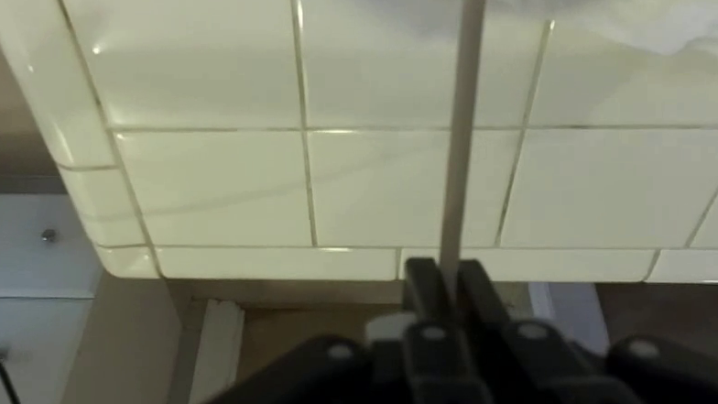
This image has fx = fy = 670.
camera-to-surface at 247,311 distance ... 2.19 meters
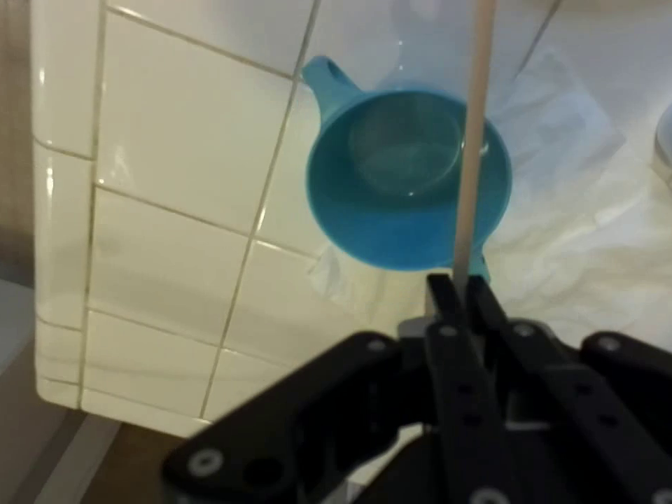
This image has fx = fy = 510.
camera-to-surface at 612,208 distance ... 0.30 meters
